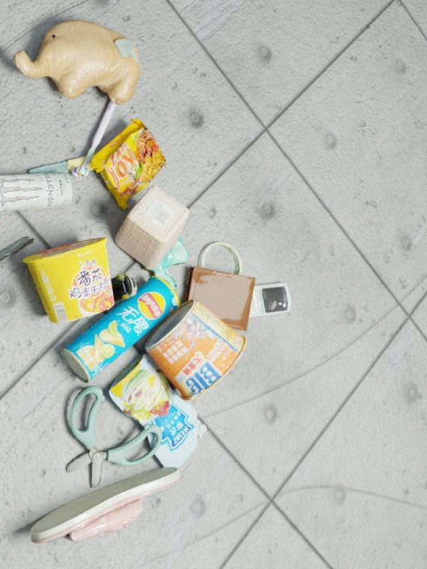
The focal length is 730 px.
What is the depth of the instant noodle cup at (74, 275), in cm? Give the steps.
Edges: (22, 261), (107, 240)
Actual span ≈ 13.9 cm
Apparent span = √((107 - 22)² + (261 - 240)²) = 88 px
Depth = focal length · actual span / apparent span = 730 · 13.9 / 88 = 115.3 cm
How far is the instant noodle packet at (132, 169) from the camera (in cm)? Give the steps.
Edges: (105, 185), (156, 140)
Actual span ≈ 11.7 cm
Apparent span = √((156 - 105)² + (185 - 140)²) = 68 px
Depth = focal length · actual span / apparent span = 730 · 11.7 / 68 = 125.6 cm
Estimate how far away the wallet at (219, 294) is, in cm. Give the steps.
Edges: (185, 292), (250, 304)
Actual span ≈ 11.9 cm
Apparent span = √((250 - 185)² + (304 - 292)²) = 66 px
Depth = focal length · actual span / apparent span = 730 · 11.9 / 66 = 131.6 cm
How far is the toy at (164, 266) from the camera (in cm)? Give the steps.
Edges: (182, 241), (158, 277)
Actual span ≈ 7.7 cm
Apparent span = √((182 - 158)² + (277 - 241)²) = 43 px
Depth = focal length · actual span / apparent span = 730 · 7.7 / 43 = 130.7 cm
